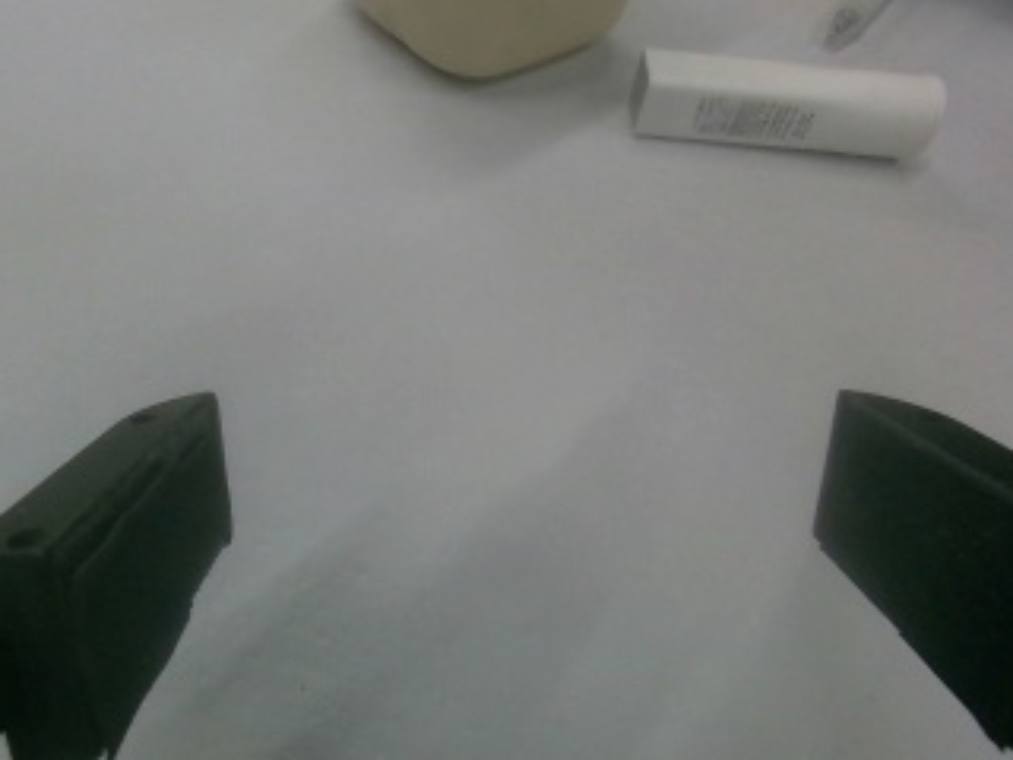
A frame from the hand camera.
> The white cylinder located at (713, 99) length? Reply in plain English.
A ruler laid along the white cylinder located at (713, 99) would read about 9.1 centimeters.
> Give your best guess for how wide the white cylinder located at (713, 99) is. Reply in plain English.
The estimated width of the white cylinder located at (713, 99) is 2.4 centimeters.
